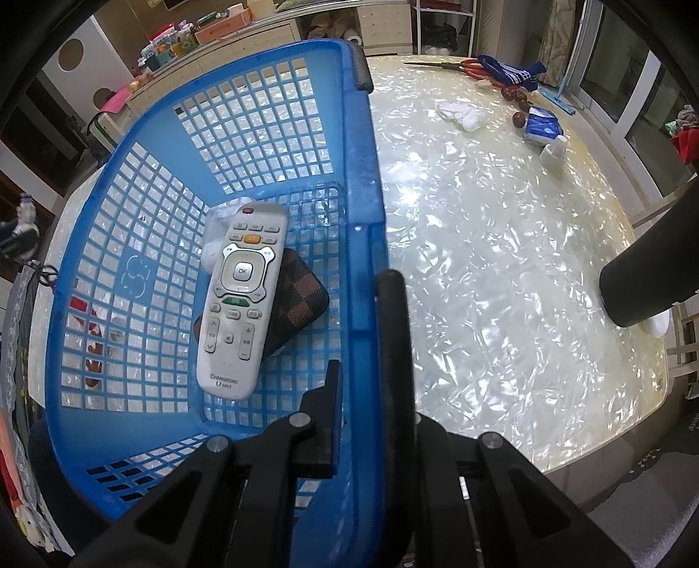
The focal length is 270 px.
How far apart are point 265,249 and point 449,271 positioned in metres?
0.135

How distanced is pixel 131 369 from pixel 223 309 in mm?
83

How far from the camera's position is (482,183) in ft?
0.707

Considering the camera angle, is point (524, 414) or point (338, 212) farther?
point (338, 212)

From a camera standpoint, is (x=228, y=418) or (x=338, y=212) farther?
(x=338, y=212)

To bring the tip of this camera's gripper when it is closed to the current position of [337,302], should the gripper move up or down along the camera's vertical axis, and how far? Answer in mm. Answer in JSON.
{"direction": "up", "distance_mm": 35}

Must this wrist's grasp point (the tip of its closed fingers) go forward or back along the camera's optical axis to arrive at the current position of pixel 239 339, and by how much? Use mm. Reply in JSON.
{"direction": "forward", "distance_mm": 27}

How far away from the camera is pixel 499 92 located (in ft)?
0.861

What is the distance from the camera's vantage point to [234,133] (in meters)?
0.179

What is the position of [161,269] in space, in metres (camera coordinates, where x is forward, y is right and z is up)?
(0.170, -0.147, 0.024)

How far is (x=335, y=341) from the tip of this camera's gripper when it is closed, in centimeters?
6.5

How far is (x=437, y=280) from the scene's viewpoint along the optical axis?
0.638 feet

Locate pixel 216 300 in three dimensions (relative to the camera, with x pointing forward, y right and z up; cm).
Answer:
(15.9, -8.8, 0.0)

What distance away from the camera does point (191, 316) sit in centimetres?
19.9

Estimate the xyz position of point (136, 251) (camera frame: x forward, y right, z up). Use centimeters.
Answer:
(14.6, -15.5, 3.6)

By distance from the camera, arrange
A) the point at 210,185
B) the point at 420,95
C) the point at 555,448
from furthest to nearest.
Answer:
1. the point at 420,95
2. the point at 210,185
3. the point at 555,448

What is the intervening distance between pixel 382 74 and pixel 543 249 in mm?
344

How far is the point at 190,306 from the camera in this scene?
0.656ft

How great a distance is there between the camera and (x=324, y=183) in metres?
0.232

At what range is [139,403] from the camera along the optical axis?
0.135 meters

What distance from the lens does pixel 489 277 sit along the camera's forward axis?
0.189m

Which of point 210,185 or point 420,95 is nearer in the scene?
point 210,185

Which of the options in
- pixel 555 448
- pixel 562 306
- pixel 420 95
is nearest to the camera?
pixel 555 448

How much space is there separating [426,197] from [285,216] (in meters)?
0.123

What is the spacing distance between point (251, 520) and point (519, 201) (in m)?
0.281

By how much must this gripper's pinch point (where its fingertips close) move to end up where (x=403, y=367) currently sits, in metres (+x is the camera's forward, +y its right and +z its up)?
(-0.066, 0.012, 0.020)

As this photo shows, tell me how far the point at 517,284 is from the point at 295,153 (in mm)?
213
